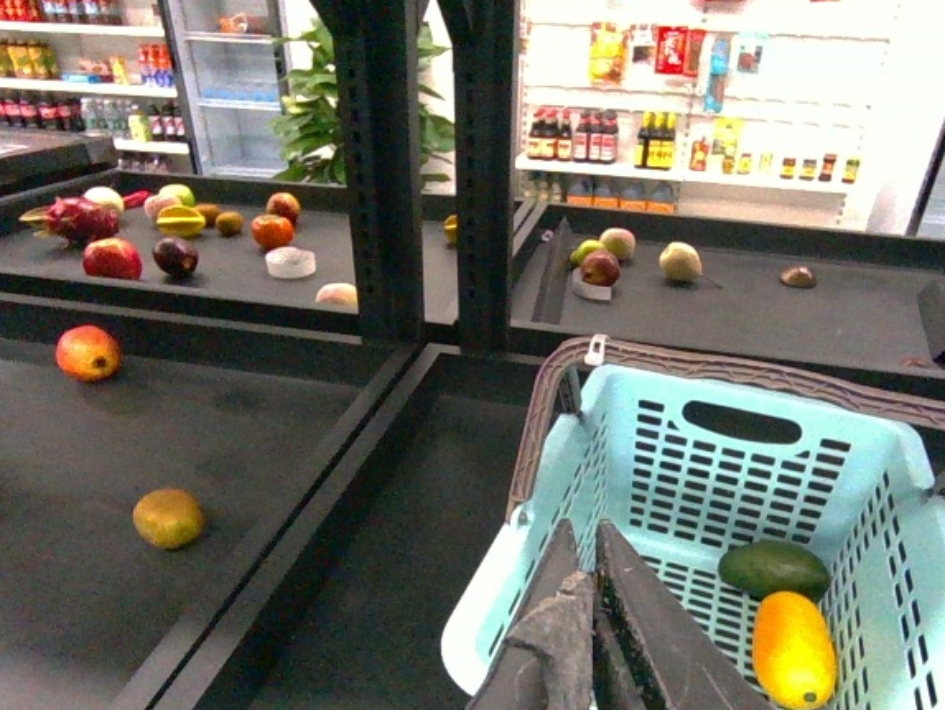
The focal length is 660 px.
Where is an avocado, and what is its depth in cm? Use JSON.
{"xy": [774, 567], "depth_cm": 60.3}
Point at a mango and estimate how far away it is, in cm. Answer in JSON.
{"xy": [792, 649], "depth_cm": 51.7}
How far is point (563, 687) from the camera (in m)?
0.072
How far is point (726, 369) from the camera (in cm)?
40.6
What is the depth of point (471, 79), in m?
0.791
